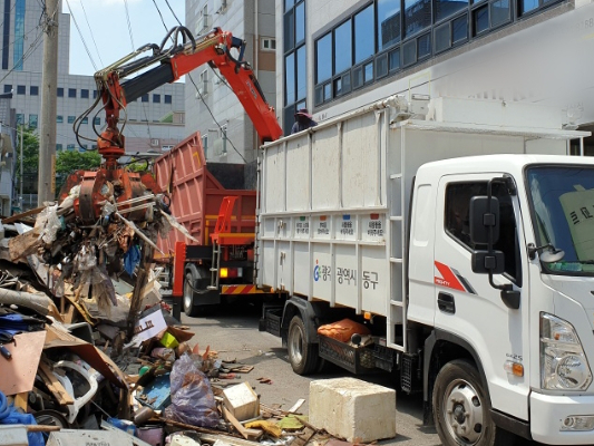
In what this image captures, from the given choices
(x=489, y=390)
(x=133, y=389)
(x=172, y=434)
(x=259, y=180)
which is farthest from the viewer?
(x=259, y=180)

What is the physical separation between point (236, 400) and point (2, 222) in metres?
7.13

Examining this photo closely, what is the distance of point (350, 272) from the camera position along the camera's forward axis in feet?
21.9

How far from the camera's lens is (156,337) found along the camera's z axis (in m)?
8.05

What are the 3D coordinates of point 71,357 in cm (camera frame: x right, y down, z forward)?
(-195, 116, 545)

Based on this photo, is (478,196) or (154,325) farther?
(154,325)

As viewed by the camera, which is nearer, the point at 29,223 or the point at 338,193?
the point at 338,193

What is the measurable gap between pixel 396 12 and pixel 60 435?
41.1 ft

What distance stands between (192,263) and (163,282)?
299 cm

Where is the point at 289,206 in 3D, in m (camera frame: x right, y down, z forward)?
(-0.10, -0.22, 8.41)

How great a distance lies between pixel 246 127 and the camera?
25807mm

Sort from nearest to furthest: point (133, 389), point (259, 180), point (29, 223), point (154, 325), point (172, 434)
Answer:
point (172, 434) < point (133, 389) < point (154, 325) < point (259, 180) < point (29, 223)

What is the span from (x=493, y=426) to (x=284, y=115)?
1727 cm

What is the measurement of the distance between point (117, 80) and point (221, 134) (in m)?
20.1

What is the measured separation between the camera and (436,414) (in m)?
5.02

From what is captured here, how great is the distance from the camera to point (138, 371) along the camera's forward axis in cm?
718

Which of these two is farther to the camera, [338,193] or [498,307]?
[338,193]

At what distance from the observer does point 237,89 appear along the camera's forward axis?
10.8m

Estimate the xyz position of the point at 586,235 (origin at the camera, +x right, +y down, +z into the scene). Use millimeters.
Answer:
(1907, 84, 4212)

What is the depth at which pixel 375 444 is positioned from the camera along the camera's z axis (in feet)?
17.5

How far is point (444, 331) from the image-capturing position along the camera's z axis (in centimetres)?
502

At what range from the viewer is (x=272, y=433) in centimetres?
549

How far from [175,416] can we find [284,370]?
289 cm
